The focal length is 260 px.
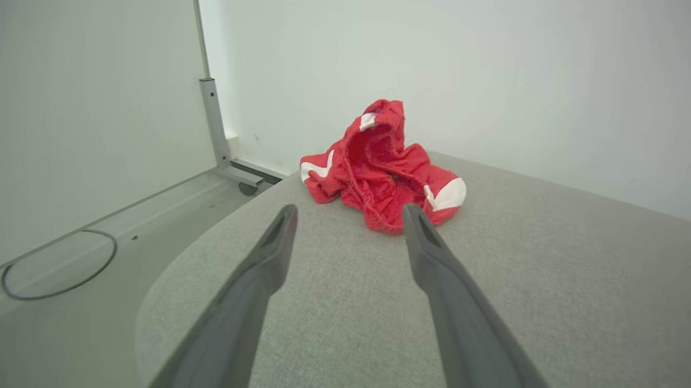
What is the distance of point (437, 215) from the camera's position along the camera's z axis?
0.993ft

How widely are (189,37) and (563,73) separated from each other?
943 mm

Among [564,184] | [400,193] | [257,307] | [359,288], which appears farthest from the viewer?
[564,184]

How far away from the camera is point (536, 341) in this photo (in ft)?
0.679

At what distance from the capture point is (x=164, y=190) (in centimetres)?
82.1

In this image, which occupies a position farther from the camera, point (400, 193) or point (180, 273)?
point (400, 193)

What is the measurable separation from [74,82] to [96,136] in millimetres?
129

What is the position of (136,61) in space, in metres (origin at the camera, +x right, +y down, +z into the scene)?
(-0.537, -0.373, 0.645)

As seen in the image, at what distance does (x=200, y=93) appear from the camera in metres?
0.815

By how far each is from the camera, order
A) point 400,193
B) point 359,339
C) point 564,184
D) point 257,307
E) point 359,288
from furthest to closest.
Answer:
point 564,184, point 400,193, point 359,288, point 359,339, point 257,307

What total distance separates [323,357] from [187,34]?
913 millimetres

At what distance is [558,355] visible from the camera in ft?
0.653

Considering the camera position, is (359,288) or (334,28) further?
(334,28)

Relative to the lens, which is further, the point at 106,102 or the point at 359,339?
the point at 106,102

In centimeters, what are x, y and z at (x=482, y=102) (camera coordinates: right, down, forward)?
(31.4, -23.9, 59.5)

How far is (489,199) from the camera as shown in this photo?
0.363m

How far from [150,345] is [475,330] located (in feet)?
0.823

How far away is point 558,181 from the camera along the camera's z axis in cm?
59.7

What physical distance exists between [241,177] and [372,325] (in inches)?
35.99

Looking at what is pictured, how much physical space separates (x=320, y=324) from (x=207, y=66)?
89.6cm

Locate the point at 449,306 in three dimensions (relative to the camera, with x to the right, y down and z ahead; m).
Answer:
(0.030, 0.030, 0.076)

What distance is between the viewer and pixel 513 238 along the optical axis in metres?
0.296

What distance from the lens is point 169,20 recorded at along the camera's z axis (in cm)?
67.5
